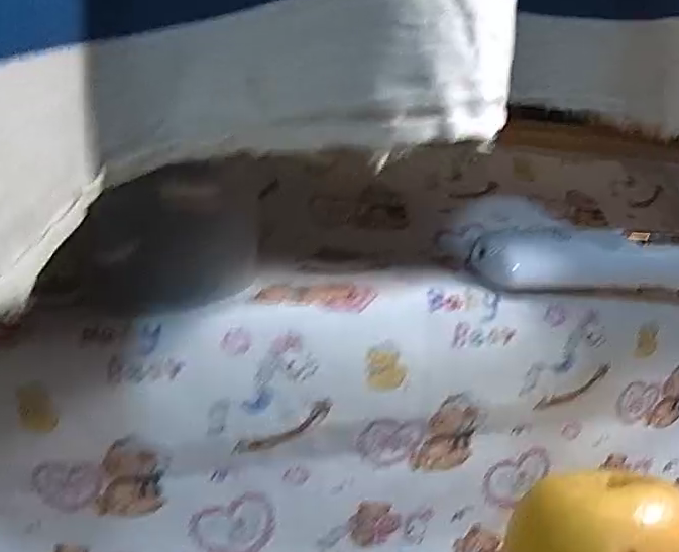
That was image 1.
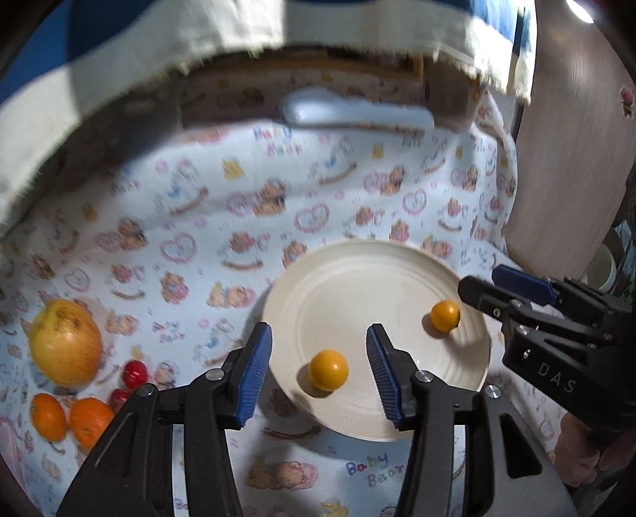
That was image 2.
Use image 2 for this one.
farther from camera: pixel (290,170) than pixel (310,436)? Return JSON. {"estimate": true}
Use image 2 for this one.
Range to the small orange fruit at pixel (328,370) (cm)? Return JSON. {"estimate_cm": 15.2}
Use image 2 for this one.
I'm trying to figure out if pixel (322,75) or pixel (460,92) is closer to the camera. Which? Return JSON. {"estimate": "pixel (460,92)"}
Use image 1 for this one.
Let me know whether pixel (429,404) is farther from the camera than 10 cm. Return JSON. {"estimate": true}
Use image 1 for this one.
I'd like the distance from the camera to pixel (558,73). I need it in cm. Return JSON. {"estimate_cm": 28.0}
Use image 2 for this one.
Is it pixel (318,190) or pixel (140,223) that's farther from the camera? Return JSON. {"estimate": "pixel (318,190)"}
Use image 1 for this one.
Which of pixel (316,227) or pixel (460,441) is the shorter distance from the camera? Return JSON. {"estimate": "pixel (460,441)"}
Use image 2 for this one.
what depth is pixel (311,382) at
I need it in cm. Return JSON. {"estimate_cm": 16.4}
